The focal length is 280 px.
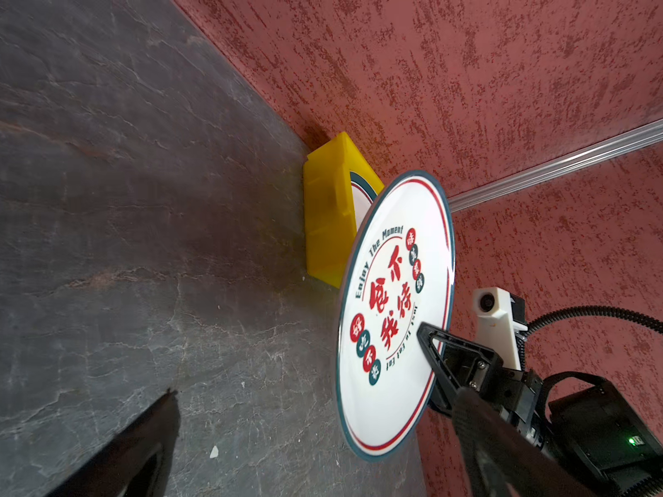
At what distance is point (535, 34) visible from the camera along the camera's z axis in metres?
0.463

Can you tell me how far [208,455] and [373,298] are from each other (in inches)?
7.75

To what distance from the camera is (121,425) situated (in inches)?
7.53

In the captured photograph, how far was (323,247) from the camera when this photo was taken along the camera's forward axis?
0.445 meters

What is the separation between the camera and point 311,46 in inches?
17.51

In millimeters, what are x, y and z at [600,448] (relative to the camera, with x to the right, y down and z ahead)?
(235, 165, 259)

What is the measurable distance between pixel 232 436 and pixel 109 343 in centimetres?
14.1

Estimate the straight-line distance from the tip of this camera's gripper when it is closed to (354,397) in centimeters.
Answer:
9.9

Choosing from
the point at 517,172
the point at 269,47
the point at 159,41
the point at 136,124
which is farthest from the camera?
the point at 517,172

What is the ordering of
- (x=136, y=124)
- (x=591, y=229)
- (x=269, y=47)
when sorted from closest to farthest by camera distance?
(x=136, y=124), (x=269, y=47), (x=591, y=229)

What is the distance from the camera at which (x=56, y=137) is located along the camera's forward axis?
0.658ft

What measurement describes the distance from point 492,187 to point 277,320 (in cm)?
75.6

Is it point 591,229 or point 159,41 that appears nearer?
point 159,41

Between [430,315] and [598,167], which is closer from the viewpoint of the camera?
[430,315]

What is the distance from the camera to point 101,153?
0.226 m

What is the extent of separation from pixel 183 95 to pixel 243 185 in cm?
11.8

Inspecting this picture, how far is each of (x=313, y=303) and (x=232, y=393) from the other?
191 millimetres

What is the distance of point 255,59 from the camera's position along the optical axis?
0.453m

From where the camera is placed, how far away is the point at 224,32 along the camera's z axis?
0.415 metres

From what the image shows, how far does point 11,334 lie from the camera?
0.512 ft

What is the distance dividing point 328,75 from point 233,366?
0.458 m

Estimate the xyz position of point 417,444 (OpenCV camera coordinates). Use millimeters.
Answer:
(202, 436, 679)

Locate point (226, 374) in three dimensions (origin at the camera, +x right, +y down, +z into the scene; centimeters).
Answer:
(-10.6, 11.9, 27.7)

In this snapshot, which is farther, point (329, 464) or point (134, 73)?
point (329, 464)

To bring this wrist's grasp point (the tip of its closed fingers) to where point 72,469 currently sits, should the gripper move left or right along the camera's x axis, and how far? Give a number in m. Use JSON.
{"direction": "left", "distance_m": 0.155}

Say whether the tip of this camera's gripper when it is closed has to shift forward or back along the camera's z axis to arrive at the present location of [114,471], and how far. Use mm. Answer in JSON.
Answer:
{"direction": "back", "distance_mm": 31}

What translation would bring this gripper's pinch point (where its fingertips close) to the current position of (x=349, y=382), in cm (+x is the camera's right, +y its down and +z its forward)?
(1.7, 2.8, 8.3)
